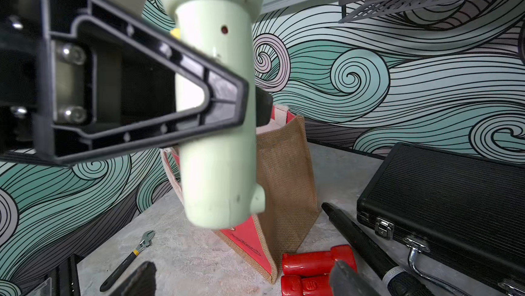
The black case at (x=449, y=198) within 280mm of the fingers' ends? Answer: nope
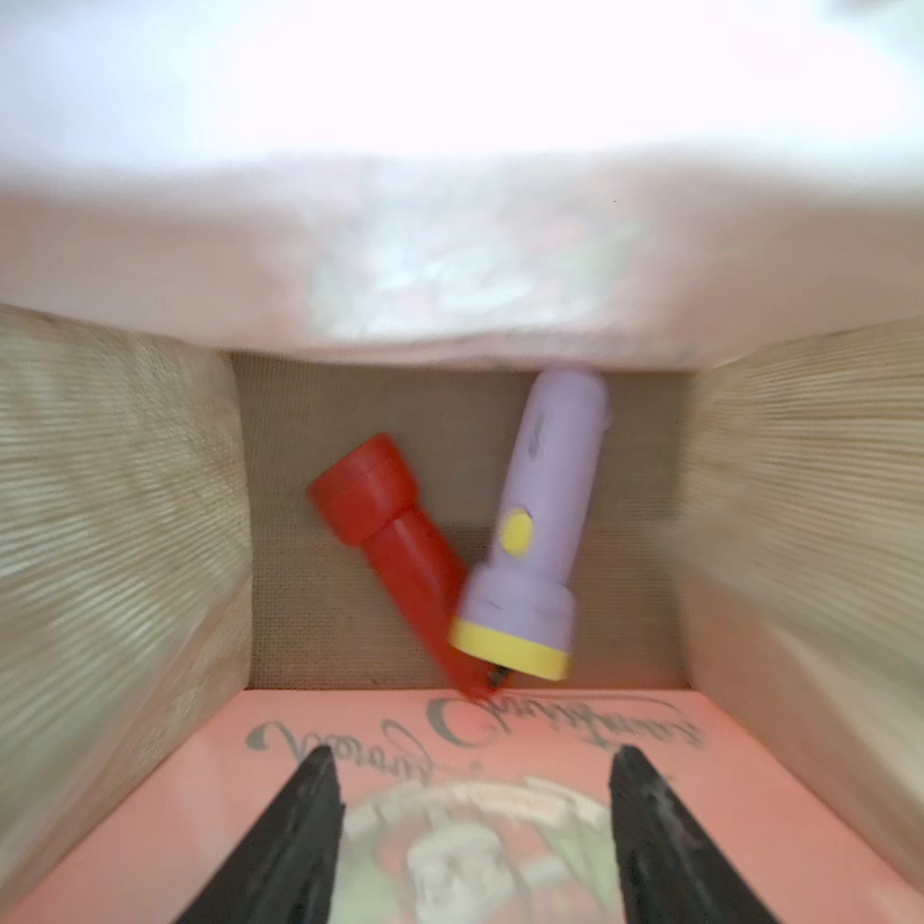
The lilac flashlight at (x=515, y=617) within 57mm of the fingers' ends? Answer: nope
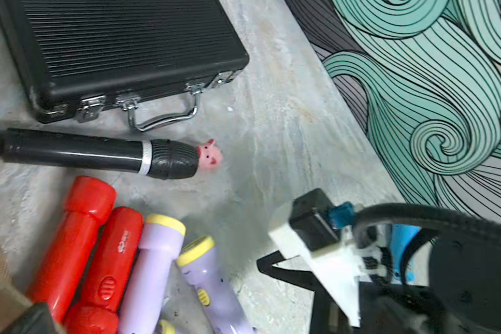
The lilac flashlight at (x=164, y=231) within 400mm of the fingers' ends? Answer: yep
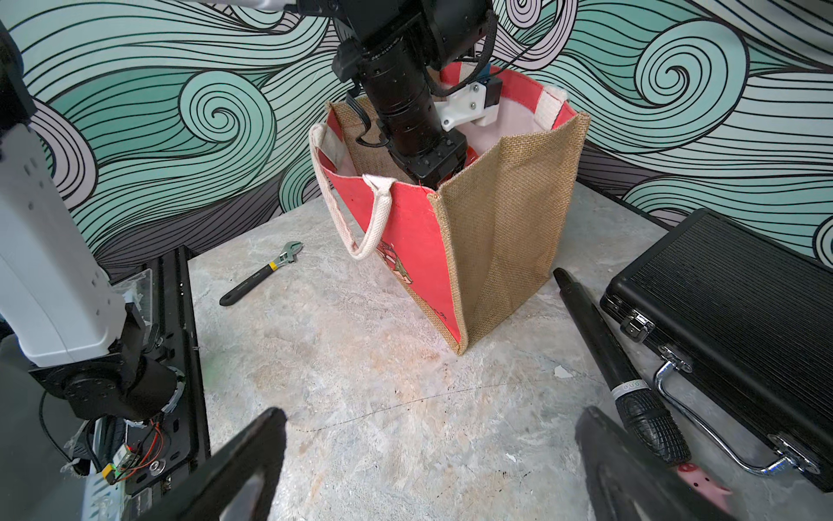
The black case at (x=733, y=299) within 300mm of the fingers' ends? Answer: nope
